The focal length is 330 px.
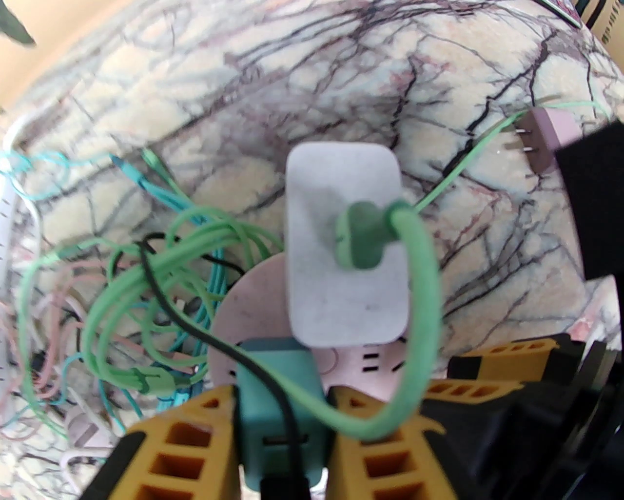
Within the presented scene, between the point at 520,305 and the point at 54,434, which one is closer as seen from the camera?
the point at 520,305

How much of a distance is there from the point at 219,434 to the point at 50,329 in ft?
0.767

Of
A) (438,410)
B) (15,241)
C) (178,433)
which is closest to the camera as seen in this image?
(178,433)

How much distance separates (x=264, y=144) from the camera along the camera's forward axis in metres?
0.199

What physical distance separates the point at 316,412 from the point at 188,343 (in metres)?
0.131

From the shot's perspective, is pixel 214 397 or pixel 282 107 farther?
pixel 282 107

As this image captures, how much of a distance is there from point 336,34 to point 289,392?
23.5 cm

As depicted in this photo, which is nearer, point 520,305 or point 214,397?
point 214,397

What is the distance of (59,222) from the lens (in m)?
0.223

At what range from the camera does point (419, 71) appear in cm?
18.9

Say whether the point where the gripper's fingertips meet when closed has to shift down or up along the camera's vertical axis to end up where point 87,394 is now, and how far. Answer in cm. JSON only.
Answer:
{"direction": "down", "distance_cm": 7.0}

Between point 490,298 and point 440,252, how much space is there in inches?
1.70

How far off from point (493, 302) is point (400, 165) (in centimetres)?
10.0

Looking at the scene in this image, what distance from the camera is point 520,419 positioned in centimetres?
6.4

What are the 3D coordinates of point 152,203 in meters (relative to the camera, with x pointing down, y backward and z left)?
(-0.026, -0.207, 0.089)

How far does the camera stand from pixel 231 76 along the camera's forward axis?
21.3 cm

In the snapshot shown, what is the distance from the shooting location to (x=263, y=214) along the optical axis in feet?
0.628

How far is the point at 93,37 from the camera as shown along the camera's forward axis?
0.266 m

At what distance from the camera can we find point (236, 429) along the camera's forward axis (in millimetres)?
71

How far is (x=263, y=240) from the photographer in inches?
7.38

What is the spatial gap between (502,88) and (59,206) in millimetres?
367

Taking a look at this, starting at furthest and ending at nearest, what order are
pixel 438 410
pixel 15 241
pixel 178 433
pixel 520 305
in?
pixel 15 241 > pixel 520 305 > pixel 438 410 > pixel 178 433

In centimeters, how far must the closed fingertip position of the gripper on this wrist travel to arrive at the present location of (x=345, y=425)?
3.3

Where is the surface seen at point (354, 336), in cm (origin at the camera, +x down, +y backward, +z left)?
(2.7, -9.0, -2.0)

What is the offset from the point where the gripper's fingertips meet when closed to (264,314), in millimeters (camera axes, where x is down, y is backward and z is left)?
(-13, -52, 4)

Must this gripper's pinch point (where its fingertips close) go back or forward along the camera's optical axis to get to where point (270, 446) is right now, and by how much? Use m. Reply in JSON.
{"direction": "back", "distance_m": 0.032}

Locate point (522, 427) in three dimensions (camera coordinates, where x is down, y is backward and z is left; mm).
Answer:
(55, -62, -71)
